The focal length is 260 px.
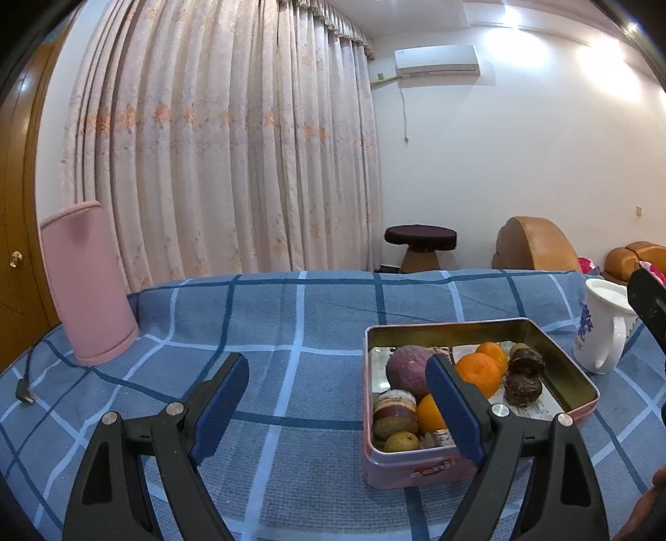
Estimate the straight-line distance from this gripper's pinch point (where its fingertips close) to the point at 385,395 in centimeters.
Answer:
7.9

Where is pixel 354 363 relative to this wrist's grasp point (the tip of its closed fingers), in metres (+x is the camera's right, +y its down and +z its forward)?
(0.021, 0.050, 0.142)

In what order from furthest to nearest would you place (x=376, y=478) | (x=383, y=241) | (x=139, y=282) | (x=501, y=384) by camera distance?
(x=383, y=241) → (x=139, y=282) → (x=501, y=384) → (x=376, y=478)

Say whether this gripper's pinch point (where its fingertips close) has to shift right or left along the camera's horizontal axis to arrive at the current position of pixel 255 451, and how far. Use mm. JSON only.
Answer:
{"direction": "left", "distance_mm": 62}

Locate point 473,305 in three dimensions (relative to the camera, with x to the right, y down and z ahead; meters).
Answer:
(0.189, 0.025, 0.313)

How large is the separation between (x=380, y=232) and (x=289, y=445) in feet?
8.322

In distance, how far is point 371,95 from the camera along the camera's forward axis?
6.827 feet

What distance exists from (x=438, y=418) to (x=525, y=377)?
0.352 feet

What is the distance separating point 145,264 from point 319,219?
1183 millimetres

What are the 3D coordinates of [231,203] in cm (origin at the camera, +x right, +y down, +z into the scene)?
(-49.7, -40.0, 111.6)

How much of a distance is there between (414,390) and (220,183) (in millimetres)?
1201

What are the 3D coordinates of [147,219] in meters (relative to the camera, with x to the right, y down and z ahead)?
(-0.752, -0.269, 0.801)

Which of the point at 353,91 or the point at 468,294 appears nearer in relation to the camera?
the point at 468,294

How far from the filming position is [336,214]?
6.409ft

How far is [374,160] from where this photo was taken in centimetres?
216.0

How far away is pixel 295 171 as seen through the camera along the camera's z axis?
141.4 centimetres

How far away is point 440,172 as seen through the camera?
212.7cm

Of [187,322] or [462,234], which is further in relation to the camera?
[462,234]

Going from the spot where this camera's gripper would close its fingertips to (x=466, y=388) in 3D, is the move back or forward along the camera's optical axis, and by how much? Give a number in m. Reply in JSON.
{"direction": "back", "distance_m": 0.050}

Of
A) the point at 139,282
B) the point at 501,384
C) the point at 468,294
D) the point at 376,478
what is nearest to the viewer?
the point at 376,478

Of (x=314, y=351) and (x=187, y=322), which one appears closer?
(x=314, y=351)

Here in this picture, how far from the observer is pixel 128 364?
24.9cm

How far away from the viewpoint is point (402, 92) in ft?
6.361

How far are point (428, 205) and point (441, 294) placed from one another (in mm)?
2278

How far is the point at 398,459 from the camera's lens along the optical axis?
4.57 inches

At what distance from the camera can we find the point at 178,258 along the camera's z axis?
928mm

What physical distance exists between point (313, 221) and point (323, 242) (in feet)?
0.603
